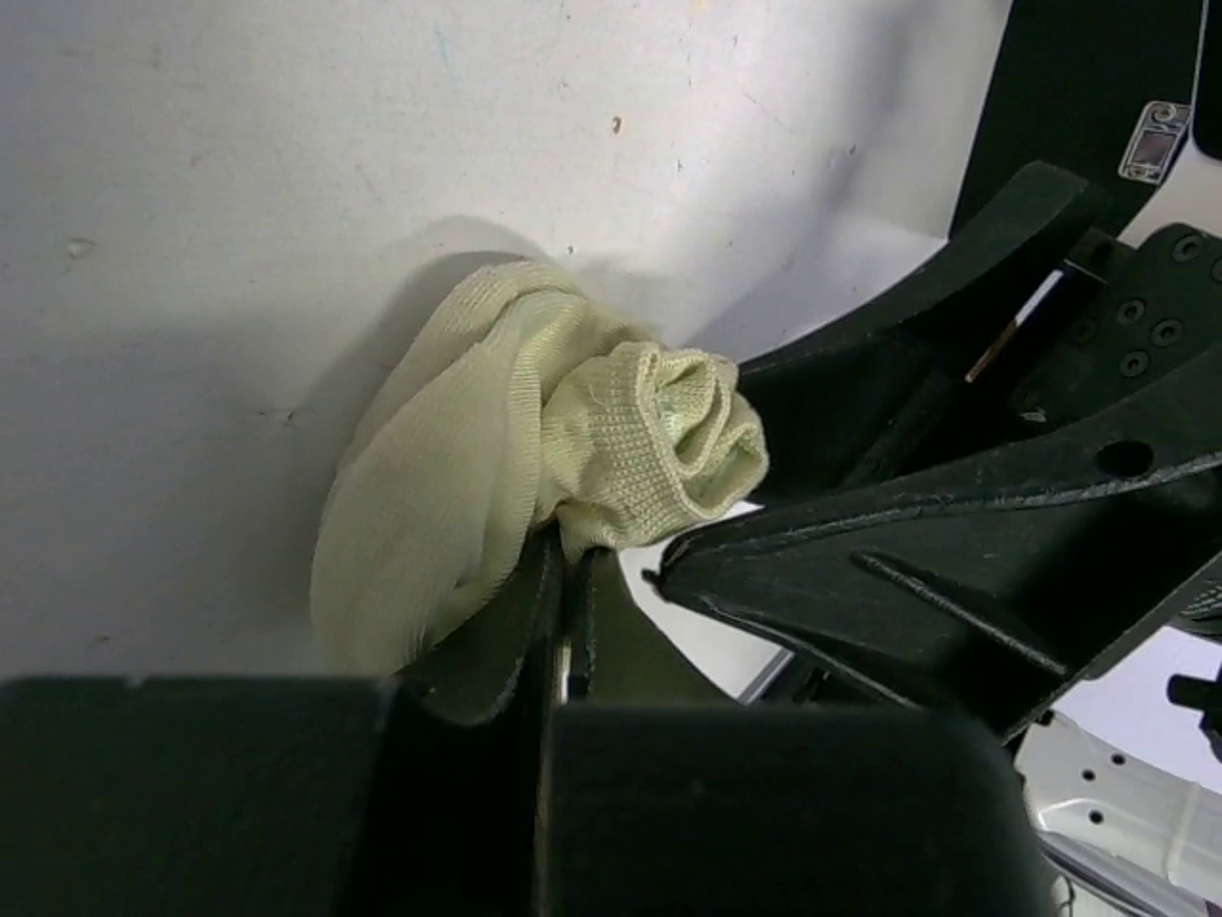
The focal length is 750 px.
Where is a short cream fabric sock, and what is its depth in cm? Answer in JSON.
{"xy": [531, 409], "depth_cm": 12.1}
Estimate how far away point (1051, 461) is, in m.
0.13
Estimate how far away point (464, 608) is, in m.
0.11
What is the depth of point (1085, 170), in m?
0.32
